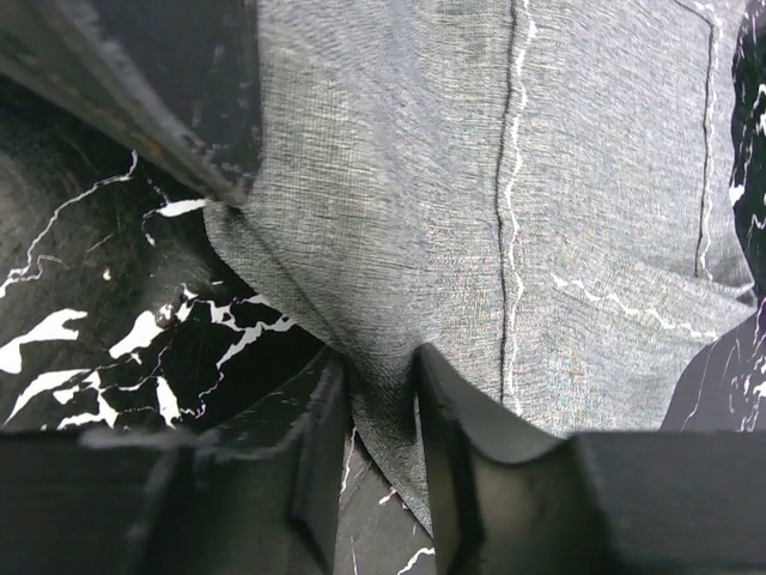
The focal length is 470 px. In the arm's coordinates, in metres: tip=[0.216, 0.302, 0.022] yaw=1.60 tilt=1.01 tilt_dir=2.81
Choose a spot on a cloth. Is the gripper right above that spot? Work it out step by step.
Cloth: pixel (493, 182)
Going straight down, the gripper lands at: (382, 353)
Gap right in the image ≈ 0.052 m
Gap up in the image ≈ 0.064 m
Image right, in the arm's axes = (cos(yaw), sin(yaw)) = (cos(1.60), sin(1.60)) = (-0.029, 1.000)
Image up, in the arm's axes = (-sin(yaw), cos(yaw)) = (-1.000, -0.029)
Move = gap right × image right + gap up × image up = 0.052 × (-0.029, 1.000) + 0.064 × (-1.000, -0.029) = (-0.066, 0.050) m
Goal = tip + move = (0.216, 0.302) + (-0.066, 0.050) = (0.150, 0.352) m
Length of the move = √((-0.066)² + 0.050²) = 0.083 m
Lined up (within 0.02 m)? 0.083 ≥ 0.02, so no
